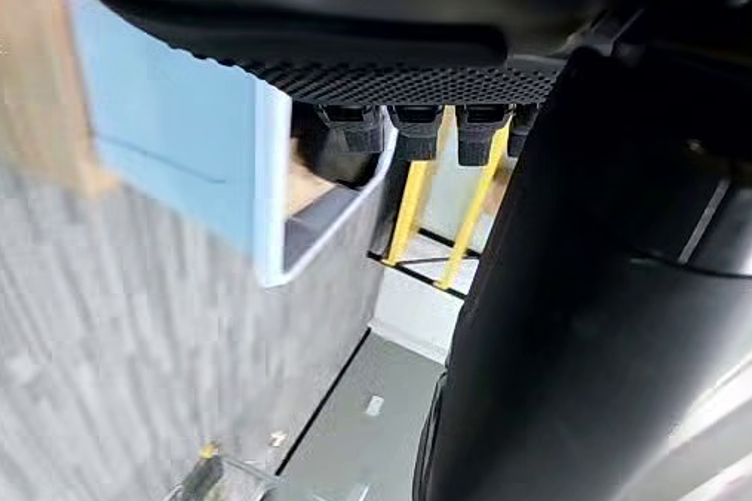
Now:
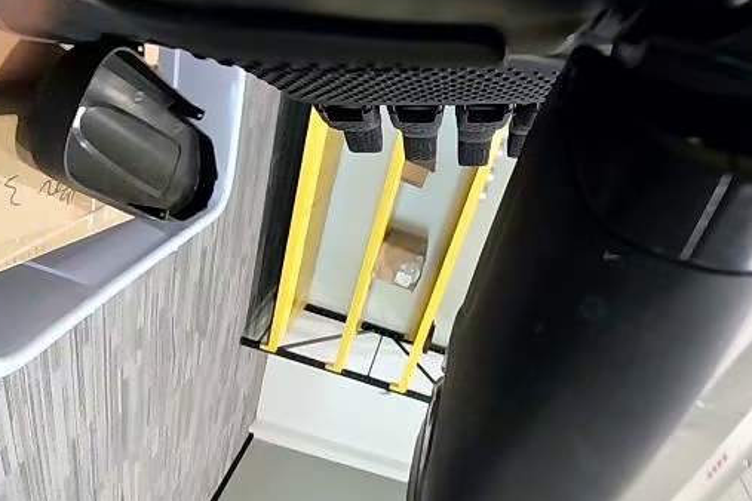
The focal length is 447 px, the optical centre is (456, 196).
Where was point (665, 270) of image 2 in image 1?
on the gripper
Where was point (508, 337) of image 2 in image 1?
on the gripper
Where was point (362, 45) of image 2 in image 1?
on the gripper
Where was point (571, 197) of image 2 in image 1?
on the gripper
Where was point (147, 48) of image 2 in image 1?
hidden
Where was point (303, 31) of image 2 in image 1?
on the gripper
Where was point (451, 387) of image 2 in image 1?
on the gripper
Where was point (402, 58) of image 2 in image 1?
on the gripper
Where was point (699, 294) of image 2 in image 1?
on the gripper
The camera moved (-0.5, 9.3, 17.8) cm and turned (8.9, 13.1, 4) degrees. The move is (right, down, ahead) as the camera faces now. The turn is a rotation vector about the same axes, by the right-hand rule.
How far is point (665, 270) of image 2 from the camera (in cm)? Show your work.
Match in image 1: it moves with the camera, so can't triangulate
Depth ≈ 6.3 cm
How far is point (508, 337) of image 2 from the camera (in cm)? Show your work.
Match in image 1: it moves with the camera, so can't triangulate
Depth ≈ 7.4 cm
